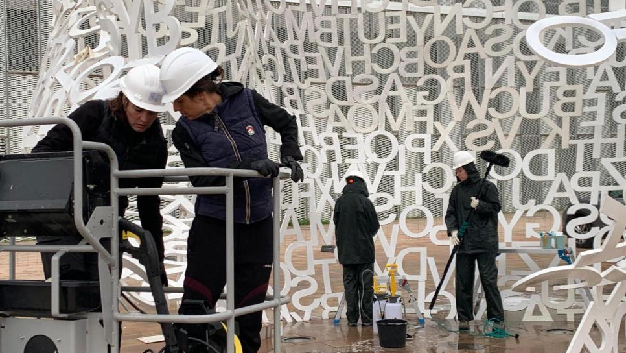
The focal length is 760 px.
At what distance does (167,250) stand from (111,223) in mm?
4737

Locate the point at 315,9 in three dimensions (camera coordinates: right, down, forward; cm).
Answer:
(3, -190, 861)

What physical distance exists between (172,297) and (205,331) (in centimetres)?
571

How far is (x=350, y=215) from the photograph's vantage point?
27.8 feet

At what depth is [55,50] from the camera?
791 centimetres

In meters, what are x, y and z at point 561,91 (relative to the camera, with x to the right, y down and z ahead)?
(2.87, -0.97, 8.70)

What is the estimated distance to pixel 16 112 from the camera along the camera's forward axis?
65.5 ft

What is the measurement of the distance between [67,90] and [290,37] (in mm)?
2784

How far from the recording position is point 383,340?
7.39 metres

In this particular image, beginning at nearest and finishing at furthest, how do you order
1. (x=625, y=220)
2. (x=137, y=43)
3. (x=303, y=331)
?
1. (x=625, y=220)
2. (x=137, y=43)
3. (x=303, y=331)

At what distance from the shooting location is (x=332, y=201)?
29.3ft

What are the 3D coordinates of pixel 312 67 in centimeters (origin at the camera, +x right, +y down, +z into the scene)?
(0, -127, 877)

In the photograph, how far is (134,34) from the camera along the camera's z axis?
23.0 feet

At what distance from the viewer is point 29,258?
15815 millimetres

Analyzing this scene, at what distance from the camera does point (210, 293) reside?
3835mm

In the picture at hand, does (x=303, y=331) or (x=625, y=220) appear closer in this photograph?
(x=625, y=220)

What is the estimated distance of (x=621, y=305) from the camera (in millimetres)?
5461

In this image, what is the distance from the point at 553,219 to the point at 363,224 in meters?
2.26

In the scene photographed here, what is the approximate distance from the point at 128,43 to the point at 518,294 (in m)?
6.15

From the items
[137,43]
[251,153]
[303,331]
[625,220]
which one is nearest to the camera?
[251,153]

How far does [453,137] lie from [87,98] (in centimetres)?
1616

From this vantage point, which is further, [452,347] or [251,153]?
[452,347]
